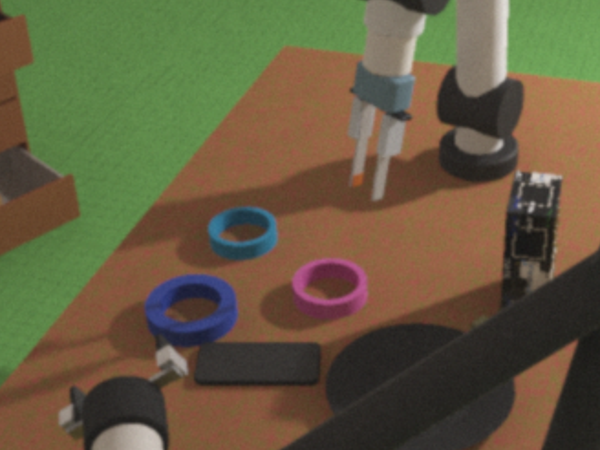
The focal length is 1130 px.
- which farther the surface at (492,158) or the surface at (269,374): the surface at (492,158)
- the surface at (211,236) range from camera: 5.0 ft
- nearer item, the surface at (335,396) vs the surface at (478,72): the surface at (335,396)
